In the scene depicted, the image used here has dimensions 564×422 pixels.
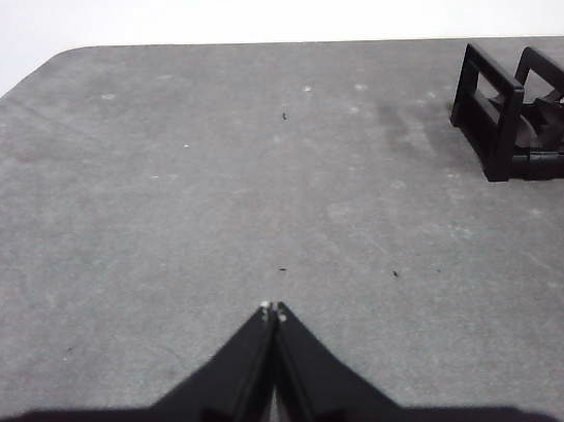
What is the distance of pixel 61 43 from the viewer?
0.74 metres

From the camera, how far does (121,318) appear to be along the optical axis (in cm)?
28.0

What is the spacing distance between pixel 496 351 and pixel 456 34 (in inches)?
24.71

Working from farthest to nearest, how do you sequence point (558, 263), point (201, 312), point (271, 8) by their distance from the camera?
1. point (271, 8)
2. point (558, 263)
3. point (201, 312)

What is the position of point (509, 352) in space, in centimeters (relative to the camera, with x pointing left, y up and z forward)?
(-12.2, -7.6, 25.4)

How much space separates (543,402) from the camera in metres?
0.23

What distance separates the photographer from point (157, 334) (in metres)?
0.27

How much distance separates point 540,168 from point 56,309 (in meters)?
0.38

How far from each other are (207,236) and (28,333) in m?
0.13

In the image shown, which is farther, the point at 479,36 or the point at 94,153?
the point at 479,36

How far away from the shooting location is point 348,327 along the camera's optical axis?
271mm

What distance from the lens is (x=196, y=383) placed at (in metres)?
0.09

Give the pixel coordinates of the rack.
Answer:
(524, 110)

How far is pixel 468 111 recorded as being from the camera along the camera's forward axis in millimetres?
451

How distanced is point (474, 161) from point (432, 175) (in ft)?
0.16

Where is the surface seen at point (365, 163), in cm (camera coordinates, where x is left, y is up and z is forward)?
(-7.5, 4.3, 42.7)

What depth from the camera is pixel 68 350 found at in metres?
0.26

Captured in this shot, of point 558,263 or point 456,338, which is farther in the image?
point 558,263
